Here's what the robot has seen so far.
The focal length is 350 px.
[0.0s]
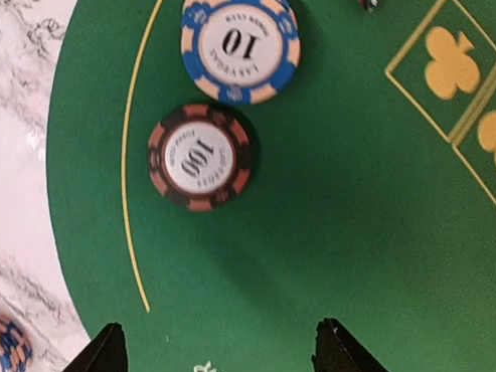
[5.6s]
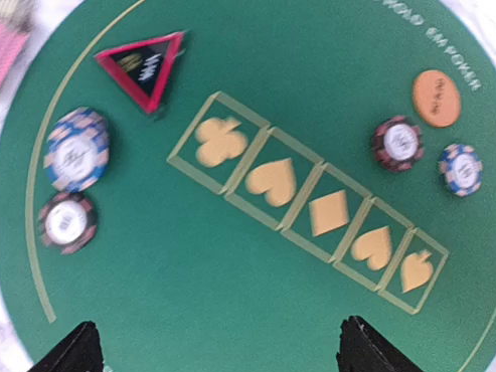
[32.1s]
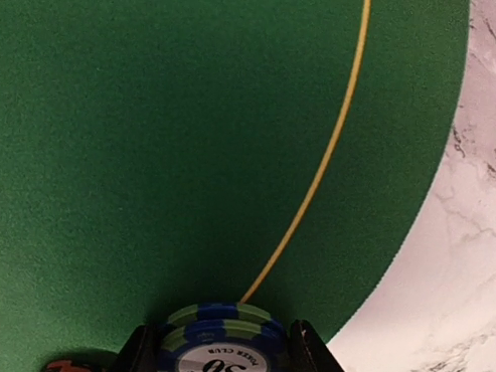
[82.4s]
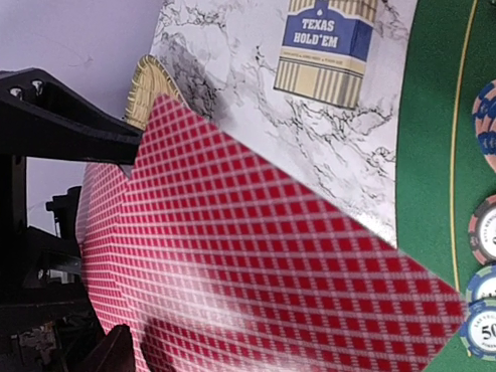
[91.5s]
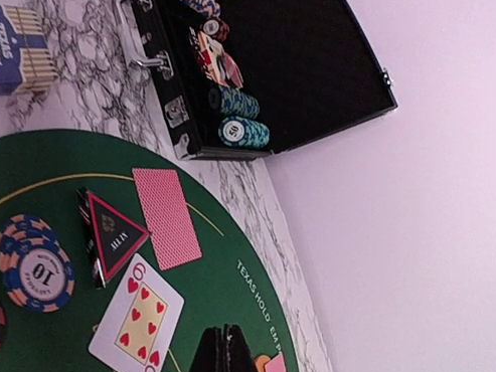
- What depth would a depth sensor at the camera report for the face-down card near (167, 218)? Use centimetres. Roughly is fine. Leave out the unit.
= 30
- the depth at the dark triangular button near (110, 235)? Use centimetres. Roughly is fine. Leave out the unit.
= 22
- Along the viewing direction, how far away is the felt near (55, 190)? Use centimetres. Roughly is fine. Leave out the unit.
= 20
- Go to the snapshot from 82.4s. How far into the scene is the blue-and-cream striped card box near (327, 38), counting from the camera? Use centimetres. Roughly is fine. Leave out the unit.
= 21
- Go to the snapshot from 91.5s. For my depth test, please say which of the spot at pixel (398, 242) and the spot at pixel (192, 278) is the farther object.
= spot at pixel (398, 242)
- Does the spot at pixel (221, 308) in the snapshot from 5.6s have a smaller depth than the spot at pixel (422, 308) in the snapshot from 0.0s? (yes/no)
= No
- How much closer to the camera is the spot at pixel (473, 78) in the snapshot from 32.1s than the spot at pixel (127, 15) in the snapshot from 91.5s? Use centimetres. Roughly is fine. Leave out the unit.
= 26
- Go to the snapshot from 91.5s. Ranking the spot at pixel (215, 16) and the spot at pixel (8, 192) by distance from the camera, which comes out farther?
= spot at pixel (215, 16)
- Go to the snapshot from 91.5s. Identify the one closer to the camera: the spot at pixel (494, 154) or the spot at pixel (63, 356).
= spot at pixel (63, 356)
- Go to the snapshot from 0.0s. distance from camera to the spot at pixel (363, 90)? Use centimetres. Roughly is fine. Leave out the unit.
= 13
